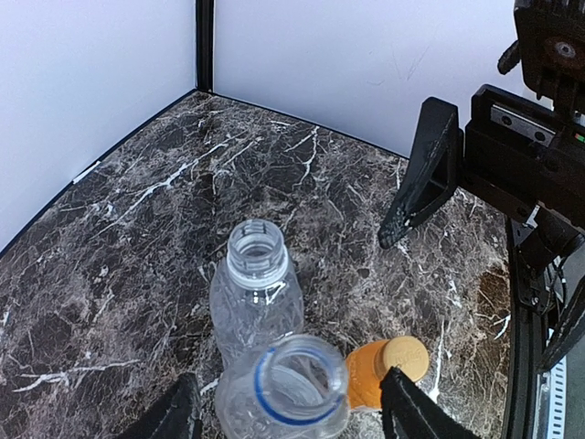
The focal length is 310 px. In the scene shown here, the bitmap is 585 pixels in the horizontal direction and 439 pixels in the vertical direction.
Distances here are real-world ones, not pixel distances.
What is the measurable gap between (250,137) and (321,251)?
26.4 centimetres

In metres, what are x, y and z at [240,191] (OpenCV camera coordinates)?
(-0.066, -0.043, 0.462)

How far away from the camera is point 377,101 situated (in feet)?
1.93

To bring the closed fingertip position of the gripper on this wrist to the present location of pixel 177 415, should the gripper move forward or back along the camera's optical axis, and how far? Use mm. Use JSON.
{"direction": "back", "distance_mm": 22}

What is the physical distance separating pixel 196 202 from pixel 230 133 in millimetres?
180

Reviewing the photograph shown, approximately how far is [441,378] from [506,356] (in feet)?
0.38

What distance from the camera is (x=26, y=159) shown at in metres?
0.36

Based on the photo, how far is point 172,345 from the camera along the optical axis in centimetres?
30.3

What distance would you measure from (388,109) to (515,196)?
0.50 meters

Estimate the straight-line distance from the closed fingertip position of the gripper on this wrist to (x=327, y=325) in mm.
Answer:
260

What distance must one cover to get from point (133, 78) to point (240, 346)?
0.54m

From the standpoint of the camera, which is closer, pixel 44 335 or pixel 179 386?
pixel 179 386

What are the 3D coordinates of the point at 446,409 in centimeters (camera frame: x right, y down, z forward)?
(18.2, 21.2, 27.8)

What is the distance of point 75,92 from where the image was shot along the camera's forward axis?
0.40 metres

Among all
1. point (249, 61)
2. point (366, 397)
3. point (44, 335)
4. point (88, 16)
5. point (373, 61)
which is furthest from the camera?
point (249, 61)

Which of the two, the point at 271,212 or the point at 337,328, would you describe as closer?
the point at 337,328

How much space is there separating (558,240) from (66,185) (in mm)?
801

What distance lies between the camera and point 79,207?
40.5cm

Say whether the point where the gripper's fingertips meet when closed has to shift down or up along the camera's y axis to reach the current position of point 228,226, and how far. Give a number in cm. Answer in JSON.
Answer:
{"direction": "up", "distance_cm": 4.7}

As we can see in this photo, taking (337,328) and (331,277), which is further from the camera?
(331,277)

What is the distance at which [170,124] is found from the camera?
0.56 metres

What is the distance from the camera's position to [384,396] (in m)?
0.09

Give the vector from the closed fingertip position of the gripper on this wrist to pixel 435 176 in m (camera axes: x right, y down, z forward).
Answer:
(0.085, -0.080, 0.076)

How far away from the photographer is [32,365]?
0.25 metres

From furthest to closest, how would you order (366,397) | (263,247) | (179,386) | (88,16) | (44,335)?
(88,16) → (44,335) → (366,397) → (263,247) → (179,386)

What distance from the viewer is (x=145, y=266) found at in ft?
1.18

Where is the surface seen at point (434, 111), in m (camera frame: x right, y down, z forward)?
(0.076, -0.056, 0.141)
